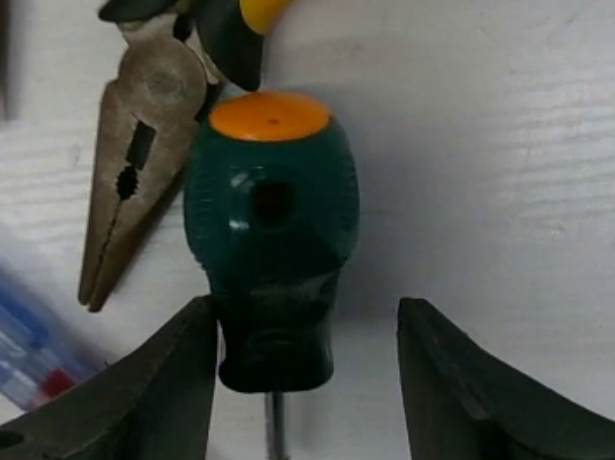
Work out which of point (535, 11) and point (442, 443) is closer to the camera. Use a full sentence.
For point (535, 11) versus point (442, 443), closer to the camera is point (442, 443).
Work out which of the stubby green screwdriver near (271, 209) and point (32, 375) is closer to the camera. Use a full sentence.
For the stubby green screwdriver near (271, 209) versus point (32, 375), closer to the camera is the stubby green screwdriver near (271, 209).
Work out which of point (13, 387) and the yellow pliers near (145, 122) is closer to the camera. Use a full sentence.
For point (13, 387) versus the yellow pliers near (145, 122), closer to the camera is the yellow pliers near (145, 122).
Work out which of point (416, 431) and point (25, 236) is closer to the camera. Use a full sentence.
For point (416, 431) versus point (25, 236), closer to the camera is point (416, 431).
